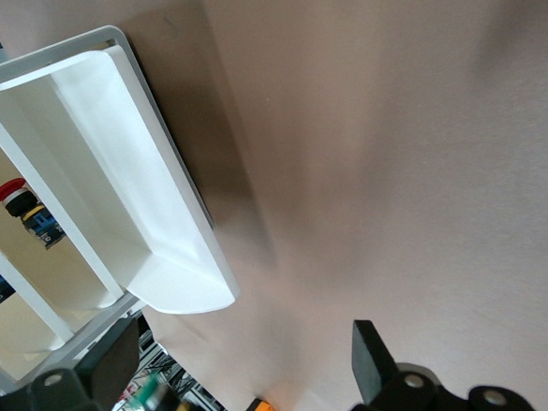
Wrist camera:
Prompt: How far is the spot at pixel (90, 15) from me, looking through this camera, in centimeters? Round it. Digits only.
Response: 41

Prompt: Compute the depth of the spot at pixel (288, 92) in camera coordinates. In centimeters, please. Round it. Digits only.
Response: 28

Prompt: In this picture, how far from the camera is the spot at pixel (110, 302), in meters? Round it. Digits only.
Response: 0.44

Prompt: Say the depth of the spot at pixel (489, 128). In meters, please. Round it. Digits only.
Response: 0.20

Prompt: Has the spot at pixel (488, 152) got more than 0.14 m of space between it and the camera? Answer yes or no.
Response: yes

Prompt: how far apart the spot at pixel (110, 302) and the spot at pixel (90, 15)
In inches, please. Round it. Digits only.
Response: 13

